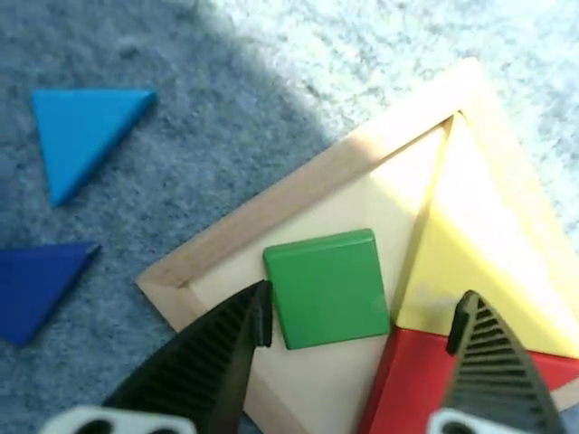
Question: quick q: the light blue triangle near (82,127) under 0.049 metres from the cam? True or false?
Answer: false

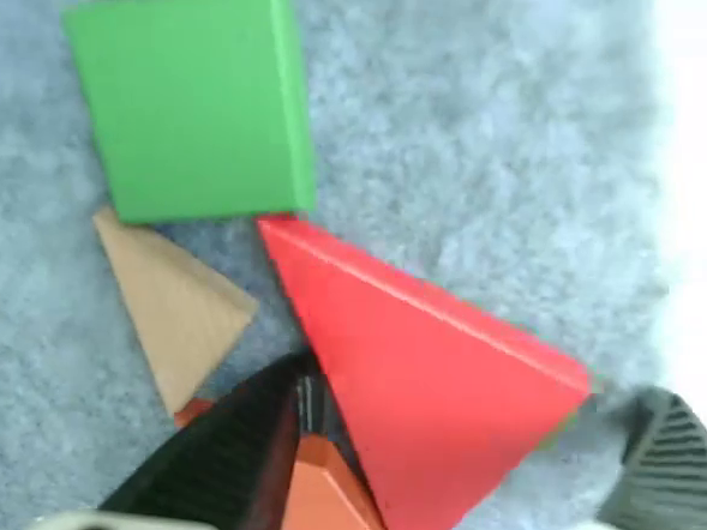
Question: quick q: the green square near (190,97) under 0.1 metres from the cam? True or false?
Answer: true

